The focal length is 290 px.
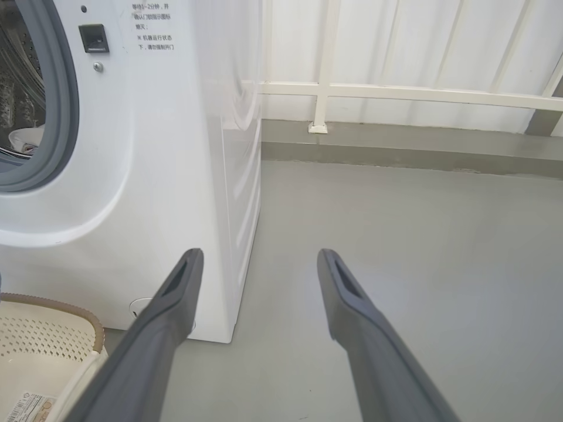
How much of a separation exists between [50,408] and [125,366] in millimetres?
507

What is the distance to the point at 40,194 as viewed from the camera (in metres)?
0.308

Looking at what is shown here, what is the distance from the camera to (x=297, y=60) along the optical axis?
0.913 metres

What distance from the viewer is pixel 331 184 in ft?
2.882

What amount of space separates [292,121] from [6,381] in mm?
1020

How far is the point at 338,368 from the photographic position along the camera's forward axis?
1.501 feet

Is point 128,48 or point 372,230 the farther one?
point 372,230

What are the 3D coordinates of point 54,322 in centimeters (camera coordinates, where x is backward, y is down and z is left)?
(-37.7, 16.3, 32.8)

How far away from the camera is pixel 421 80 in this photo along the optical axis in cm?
95.4

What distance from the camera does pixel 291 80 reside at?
946 millimetres

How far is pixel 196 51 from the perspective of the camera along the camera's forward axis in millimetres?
201

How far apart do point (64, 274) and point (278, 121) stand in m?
0.874

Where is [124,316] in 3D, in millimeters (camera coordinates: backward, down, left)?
(-425, 167, 246)

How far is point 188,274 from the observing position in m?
0.083

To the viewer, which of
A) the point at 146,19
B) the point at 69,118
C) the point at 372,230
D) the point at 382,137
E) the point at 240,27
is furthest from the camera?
the point at 382,137

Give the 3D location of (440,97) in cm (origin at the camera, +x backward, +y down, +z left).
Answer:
(-93.7, -35.6, -49.4)

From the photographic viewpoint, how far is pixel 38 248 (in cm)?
33.8

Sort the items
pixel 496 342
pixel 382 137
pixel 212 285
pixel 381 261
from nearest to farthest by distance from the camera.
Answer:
pixel 212 285 < pixel 496 342 < pixel 381 261 < pixel 382 137

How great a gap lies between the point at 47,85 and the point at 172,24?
13.9 centimetres

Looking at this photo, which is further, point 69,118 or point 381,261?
point 381,261

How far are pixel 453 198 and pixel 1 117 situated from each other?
3.496 ft

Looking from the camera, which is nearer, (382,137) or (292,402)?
(292,402)

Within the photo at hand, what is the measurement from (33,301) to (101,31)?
377mm
